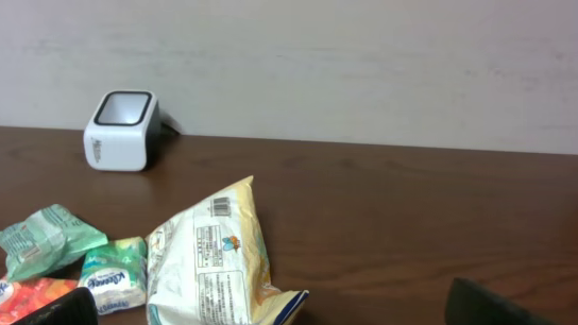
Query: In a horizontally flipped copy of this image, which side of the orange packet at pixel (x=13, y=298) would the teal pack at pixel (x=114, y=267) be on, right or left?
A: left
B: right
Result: A
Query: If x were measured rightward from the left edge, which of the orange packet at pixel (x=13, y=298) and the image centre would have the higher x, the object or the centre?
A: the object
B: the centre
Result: B
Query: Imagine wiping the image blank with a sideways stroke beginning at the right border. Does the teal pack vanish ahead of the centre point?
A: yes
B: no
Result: B
